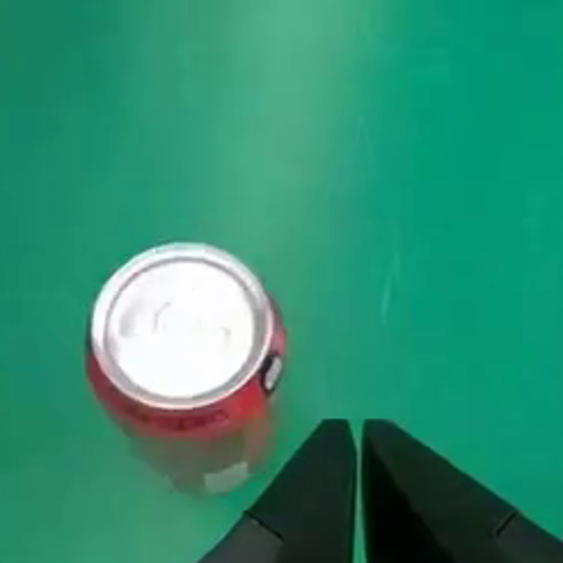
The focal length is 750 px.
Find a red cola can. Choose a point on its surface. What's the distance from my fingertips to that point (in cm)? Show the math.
Where the fingertips would meet: pixel (369, 461), depth ~ 10.9 cm
Red cola can: pixel (188, 335), depth ~ 22.5 cm
Ahead = object depth - fingertip depth = 22.5 - 10.9 = 11.6 cm
Right of the fingertips ~ -4.3 cm
Down from the fingertips ~ -1.8 cm
Total distance = sqrt(ahead**2 + right**2 + down**2) = sqrt(11.6**2 + (-4.3)**2 + (-1.8)**2) = 12.5 cm
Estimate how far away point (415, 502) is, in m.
0.077
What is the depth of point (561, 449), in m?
0.344
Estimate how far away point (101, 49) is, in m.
0.417
